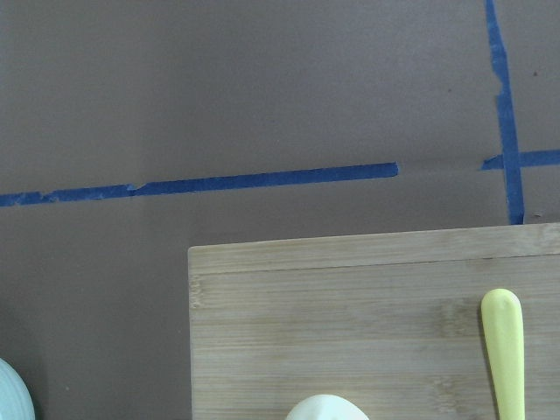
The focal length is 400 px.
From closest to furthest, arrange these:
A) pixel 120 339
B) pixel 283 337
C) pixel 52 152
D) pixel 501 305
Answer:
pixel 501 305, pixel 283 337, pixel 120 339, pixel 52 152

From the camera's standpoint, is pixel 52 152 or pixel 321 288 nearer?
pixel 321 288

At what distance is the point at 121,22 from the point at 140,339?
0.250m

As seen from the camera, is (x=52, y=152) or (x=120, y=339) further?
(x=52, y=152)

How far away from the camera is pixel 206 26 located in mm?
314

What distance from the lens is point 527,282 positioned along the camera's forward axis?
0.797ft

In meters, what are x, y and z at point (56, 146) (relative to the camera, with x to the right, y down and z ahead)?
(-0.181, -0.050, 0.325)

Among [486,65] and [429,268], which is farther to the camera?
[486,65]

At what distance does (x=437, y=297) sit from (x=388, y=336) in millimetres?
39

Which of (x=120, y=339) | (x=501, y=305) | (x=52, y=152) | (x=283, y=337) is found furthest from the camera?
(x=52, y=152)

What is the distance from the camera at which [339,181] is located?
28.5 centimetres

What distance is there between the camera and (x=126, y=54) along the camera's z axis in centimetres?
32.3

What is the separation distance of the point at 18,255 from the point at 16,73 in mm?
152

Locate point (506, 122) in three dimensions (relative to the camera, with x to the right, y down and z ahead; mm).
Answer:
(150, -57, 270)

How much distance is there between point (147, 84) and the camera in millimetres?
317

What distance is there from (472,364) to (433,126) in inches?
6.09

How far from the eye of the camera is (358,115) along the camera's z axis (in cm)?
28.7

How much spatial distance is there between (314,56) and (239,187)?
0.111 metres

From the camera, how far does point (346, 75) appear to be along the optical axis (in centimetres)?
29.2

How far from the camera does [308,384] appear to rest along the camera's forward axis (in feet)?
0.846

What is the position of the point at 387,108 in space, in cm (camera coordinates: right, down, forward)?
(7.5, -7.1, 28.4)

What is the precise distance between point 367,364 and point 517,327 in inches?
3.53

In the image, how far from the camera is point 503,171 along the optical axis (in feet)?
0.877
